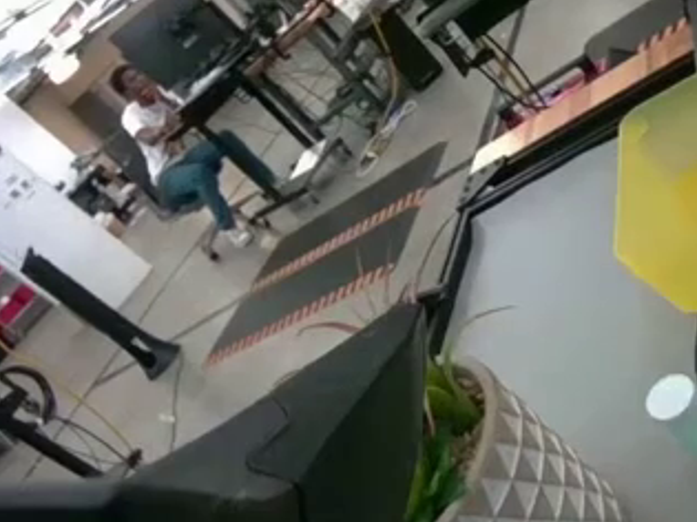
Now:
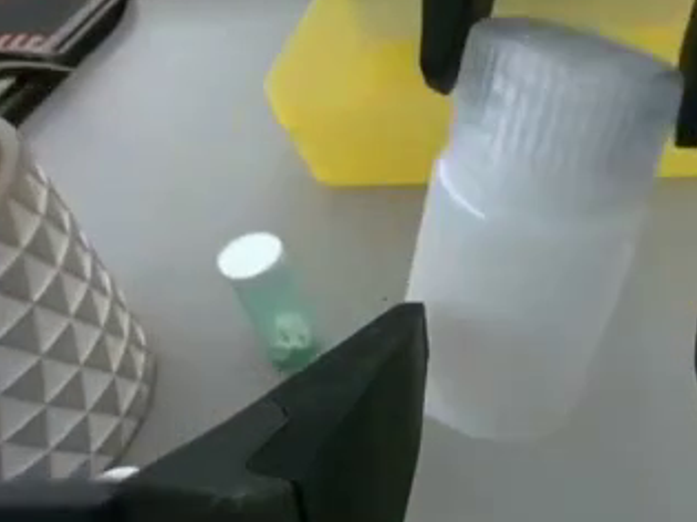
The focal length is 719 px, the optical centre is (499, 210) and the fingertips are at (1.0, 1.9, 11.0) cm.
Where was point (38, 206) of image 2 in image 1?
[516, 410]
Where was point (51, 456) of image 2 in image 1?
out of view
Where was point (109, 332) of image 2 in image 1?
[589, 490]
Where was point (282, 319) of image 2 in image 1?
out of view
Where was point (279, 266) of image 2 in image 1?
[695, 398]
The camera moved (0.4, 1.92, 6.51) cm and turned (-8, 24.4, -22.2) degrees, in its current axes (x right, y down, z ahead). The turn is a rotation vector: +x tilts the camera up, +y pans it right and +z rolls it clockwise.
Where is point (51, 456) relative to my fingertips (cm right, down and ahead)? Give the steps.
Match in image 1: out of view, so can't triangulate
Estimated depth ≈ 26.3 cm
Right of the camera ≈ -16.6 cm
Down from the camera ≈ 9.1 cm
From the fingertips = (right, down, depth) - fingertips = (-16.6, 9.1, 26.3) - (1.0, 1.9, 11.0) = (-17.6, 7.2, 15.3) cm
If I closed now, would that point be between the fingertips? no
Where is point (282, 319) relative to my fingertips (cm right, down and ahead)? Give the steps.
Match in image 1: out of view, so can't triangulate
Estimated depth ≈ 30.6 cm
Right of the camera = (x - centre x) * depth / focal length = (282 - 499) * 30.6 / 719 = -9.2 cm
Down from the camera = (y - centre y) * depth / focal length = (319 - 210) * 30.6 / 719 = 4.6 cm
From the fingertips = (right, down, depth) - fingertips = (-9.2, 4.6, 30.6) - (1.0, 1.9, 11.0) = (-10.2, 2.7, 19.6) cm
If I closed now, would that point be between the fingertips? no
